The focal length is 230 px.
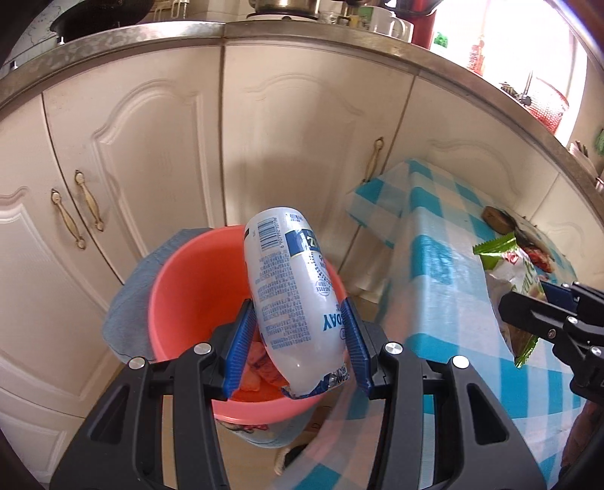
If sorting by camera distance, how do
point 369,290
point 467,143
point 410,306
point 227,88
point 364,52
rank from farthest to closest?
point 369,290
point 227,88
point 467,143
point 364,52
point 410,306

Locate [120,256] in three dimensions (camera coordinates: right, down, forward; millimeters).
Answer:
(-377, 20, 385)

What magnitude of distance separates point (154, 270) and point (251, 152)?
0.407 m

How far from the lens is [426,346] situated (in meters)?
0.130

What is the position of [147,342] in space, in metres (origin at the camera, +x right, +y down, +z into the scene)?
(-0.209, 0.134, 0.251)

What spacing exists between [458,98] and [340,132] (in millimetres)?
261

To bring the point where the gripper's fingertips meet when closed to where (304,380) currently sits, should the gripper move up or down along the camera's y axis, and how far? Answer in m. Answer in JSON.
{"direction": "down", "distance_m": 0.023}

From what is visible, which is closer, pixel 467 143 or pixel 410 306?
pixel 410 306

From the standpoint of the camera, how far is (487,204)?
0.330 meters

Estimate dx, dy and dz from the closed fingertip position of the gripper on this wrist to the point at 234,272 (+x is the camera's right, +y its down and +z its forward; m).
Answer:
(-0.093, 0.003, 0.197)

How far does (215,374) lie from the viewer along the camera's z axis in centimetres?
6.8

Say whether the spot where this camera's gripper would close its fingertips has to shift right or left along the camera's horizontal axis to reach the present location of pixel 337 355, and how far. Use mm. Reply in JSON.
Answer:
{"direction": "right", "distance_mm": 17}

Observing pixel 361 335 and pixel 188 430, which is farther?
pixel 361 335

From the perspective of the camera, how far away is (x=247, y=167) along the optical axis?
23.26 inches

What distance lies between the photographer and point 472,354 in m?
0.126

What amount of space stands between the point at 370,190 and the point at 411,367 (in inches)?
17.88

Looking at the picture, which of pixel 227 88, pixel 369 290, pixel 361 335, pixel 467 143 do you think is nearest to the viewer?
pixel 361 335

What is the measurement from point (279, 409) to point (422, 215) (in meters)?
0.248

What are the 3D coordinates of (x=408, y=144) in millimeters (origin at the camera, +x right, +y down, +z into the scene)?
(220, -204, 394)

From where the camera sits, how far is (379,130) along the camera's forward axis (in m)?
0.399

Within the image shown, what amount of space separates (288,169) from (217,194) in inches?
10.10

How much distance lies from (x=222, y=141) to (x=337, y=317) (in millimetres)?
600

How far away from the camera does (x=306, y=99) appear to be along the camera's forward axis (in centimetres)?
41.1

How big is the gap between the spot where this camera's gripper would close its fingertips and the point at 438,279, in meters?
0.130

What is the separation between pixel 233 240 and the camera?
0.290m

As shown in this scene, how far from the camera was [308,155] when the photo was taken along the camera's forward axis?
0.500m

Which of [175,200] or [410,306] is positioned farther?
[175,200]
